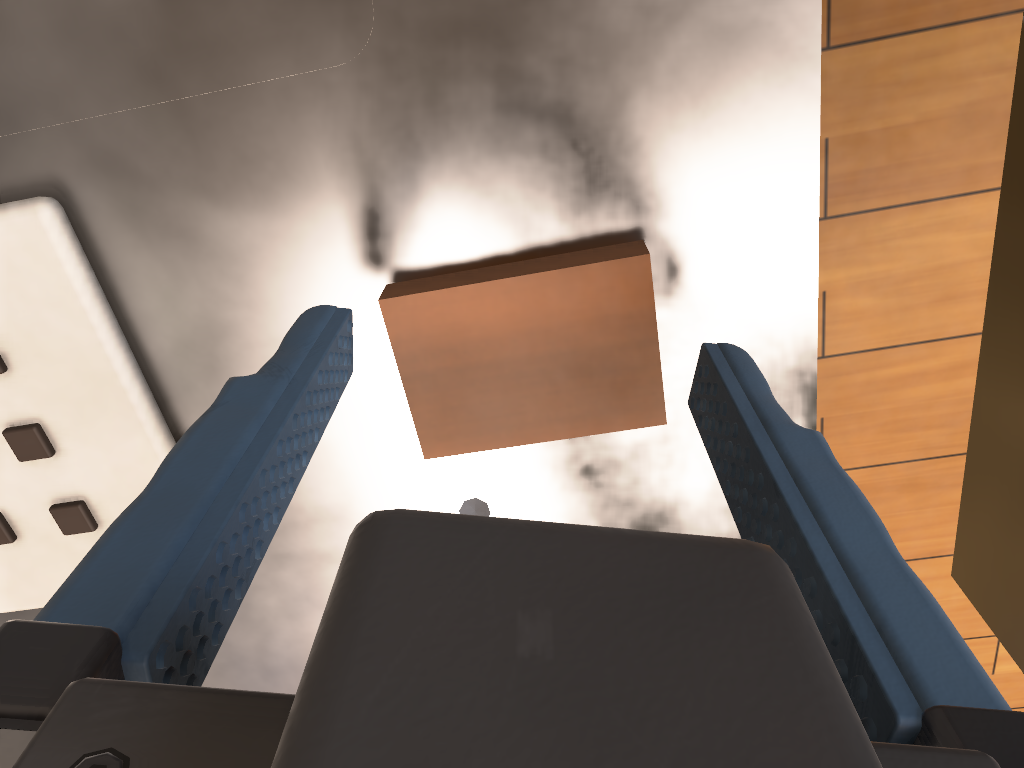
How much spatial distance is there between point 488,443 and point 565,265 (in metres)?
0.056

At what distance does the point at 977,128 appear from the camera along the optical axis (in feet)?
3.361

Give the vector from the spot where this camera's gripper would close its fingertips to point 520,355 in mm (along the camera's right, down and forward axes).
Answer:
(-1, -1, 22)

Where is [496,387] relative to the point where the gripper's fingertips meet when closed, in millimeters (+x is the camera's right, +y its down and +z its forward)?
(-7, 7, 26)

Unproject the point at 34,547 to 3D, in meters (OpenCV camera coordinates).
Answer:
(-0.153, 0.053, 0.228)

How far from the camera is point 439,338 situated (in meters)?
0.188

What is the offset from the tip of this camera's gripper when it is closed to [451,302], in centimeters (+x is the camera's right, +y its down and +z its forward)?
(-1.9, -1.5, 1.5)

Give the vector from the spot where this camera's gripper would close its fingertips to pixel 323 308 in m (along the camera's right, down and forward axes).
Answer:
(-0.045, -0.011, -0.009)

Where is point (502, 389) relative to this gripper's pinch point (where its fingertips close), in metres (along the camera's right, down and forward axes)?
(-0.006, 0.008, 0.026)

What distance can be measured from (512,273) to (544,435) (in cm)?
4.8

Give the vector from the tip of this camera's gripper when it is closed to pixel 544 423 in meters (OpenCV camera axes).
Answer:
(0.006, 0.018, 0.031)

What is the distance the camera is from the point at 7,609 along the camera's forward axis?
0.793 ft

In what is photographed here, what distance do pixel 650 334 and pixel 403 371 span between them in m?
0.067

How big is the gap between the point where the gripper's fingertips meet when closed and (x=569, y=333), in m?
0.023

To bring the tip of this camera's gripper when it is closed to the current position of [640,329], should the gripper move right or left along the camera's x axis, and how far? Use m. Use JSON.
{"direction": "right", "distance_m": 0.031}

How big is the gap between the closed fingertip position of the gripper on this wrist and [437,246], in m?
0.043

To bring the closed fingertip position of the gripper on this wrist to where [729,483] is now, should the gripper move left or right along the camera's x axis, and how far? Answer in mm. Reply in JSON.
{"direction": "right", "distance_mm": 39}

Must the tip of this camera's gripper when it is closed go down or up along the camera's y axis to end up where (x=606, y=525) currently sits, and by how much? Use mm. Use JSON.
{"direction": "down", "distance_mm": 52}

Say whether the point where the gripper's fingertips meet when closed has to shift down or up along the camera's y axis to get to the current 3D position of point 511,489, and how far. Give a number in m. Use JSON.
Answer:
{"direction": "down", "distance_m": 0.040}

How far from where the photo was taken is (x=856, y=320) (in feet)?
3.828
